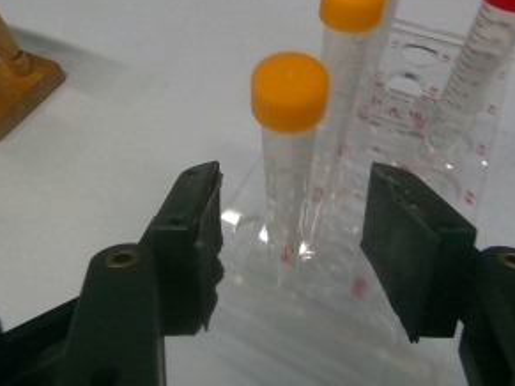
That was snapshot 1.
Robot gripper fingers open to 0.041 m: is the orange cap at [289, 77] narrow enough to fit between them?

yes

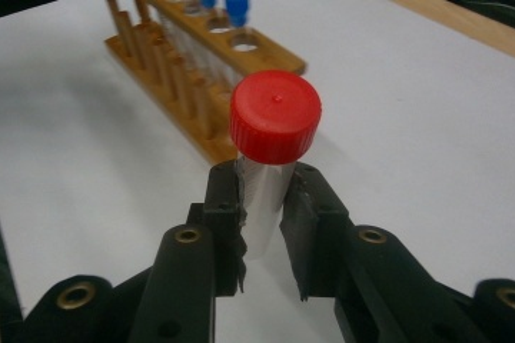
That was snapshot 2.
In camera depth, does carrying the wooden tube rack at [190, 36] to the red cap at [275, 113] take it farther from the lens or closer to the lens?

closer

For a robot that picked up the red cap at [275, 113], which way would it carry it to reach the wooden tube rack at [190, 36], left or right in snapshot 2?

left

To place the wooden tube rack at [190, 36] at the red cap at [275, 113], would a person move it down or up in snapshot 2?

down

